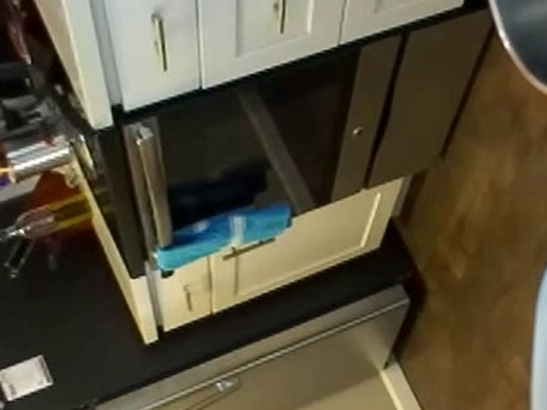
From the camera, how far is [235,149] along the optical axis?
7.311 ft

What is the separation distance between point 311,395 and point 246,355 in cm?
57.7

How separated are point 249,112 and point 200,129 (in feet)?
0.332

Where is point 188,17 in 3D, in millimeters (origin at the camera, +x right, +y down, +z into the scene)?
(-128, -297, 1767)

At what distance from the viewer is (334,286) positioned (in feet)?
10.693

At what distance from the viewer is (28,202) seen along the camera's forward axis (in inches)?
133.13

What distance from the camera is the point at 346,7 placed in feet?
6.185

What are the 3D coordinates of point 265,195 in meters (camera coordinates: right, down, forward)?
(-0.014, -0.019, 2.471)

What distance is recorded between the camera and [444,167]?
2648mm

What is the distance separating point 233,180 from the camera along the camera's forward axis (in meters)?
2.342

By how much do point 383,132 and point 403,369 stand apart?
5.138 ft

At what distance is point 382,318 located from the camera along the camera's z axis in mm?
3363

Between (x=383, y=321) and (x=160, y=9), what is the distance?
187.2 centimetres

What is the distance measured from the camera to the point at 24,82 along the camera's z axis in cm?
244.6

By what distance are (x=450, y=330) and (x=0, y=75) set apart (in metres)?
1.414

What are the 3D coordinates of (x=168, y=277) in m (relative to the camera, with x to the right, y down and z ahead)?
(-0.265, 0.194, 2.783)

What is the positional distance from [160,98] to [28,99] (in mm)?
641

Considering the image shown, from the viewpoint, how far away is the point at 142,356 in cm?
327.9
